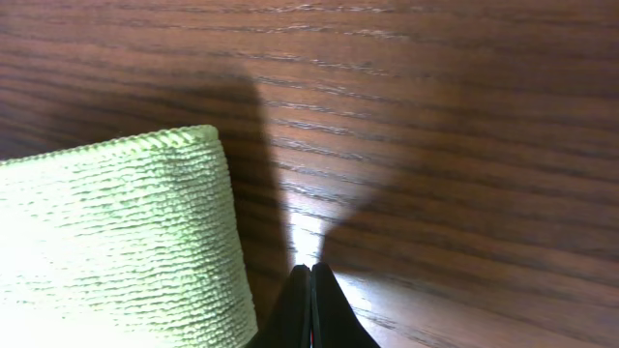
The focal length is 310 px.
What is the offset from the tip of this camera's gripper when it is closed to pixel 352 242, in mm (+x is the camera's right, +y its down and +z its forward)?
(15, -12, 6)

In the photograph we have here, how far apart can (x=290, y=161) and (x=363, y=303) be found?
52 millimetres

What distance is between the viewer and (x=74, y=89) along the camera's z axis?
0.423ft

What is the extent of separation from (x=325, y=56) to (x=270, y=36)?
1.9 cm

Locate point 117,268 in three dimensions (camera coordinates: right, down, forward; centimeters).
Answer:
(-5.3, 2.7, 8.7)

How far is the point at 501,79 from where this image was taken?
3.12 inches

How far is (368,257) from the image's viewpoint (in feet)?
0.327

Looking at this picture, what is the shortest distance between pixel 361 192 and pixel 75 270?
86 mm

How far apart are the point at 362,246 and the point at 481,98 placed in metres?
0.054

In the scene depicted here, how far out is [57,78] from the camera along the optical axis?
0.131 m

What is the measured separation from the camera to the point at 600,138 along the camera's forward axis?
75mm

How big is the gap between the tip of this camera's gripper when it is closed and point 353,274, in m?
0.017

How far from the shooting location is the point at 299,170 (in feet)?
0.336

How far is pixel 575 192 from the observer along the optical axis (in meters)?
0.078

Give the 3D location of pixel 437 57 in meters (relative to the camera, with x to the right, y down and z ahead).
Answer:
(0.035, -0.031, 0.083)

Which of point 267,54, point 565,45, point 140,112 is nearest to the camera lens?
point 565,45

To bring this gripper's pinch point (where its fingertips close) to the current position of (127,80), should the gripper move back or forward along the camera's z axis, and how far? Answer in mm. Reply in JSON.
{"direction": "forward", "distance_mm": 24}

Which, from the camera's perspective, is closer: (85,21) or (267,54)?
(267,54)

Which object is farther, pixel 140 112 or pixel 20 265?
pixel 140 112

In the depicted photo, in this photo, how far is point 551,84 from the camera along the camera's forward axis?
76 millimetres

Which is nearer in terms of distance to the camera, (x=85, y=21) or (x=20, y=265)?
(x=20, y=265)

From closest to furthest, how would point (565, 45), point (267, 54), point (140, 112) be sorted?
point (565, 45) → point (267, 54) → point (140, 112)

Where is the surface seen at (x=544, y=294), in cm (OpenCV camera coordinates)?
(6.5, 3.3, 8.5)

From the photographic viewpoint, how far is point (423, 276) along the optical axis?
0.095 m

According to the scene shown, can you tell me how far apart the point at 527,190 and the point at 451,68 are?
0.038 meters

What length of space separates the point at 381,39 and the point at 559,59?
0.043m

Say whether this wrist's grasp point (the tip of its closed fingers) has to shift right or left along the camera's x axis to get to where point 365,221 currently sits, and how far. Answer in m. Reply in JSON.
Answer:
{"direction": "right", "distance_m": 0.018}
